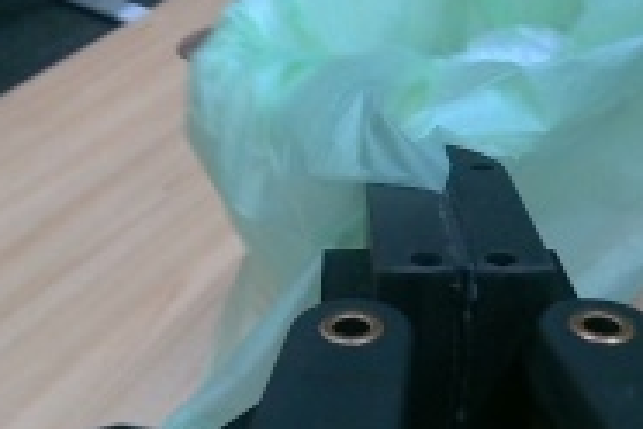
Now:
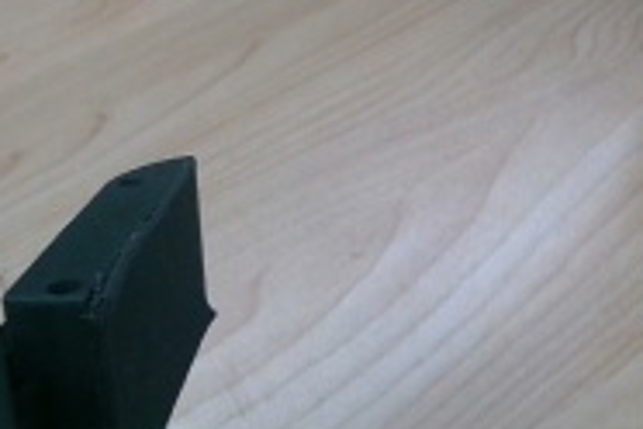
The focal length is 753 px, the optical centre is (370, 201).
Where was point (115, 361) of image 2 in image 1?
on the gripper
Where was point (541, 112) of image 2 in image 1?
out of view
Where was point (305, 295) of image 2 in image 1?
out of view
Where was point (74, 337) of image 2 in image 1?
on the gripper
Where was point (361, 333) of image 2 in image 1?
out of view
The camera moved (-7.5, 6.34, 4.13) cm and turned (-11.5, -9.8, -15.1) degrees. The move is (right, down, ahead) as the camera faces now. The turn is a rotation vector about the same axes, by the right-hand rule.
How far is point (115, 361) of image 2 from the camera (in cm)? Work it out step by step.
Match in image 1: it moves with the camera, so can't triangulate
Depth by eye ≈ 7.6 cm
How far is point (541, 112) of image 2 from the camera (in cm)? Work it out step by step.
Match in image 1: out of view, so can't triangulate
Depth by eye ≈ 26.2 cm
